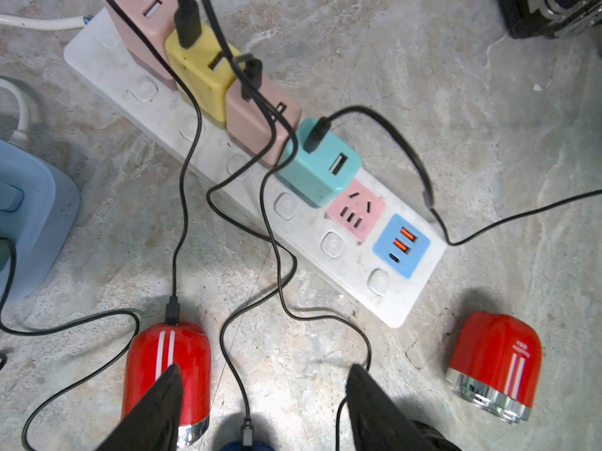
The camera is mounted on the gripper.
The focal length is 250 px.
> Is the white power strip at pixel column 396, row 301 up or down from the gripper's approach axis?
Down.
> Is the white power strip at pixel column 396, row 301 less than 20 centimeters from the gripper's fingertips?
Yes.
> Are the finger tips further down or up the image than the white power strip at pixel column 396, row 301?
Down.
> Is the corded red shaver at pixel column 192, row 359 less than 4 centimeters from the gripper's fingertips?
No.
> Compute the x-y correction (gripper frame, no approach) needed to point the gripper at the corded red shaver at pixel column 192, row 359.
Left by 4.7 centimeters, down by 5.7 centimeters.
